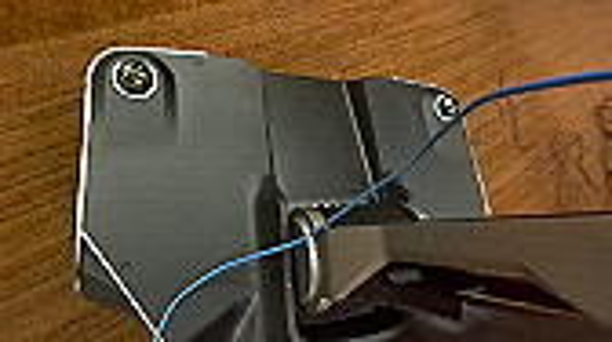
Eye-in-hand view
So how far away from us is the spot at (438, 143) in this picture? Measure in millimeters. Roughly 629 millimetres
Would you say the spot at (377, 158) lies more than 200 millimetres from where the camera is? Yep
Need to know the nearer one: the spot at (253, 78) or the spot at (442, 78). The spot at (253, 78)
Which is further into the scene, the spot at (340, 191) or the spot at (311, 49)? The spot at (311, 49)
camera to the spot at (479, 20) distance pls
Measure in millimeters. Roughly 1220 millimetres
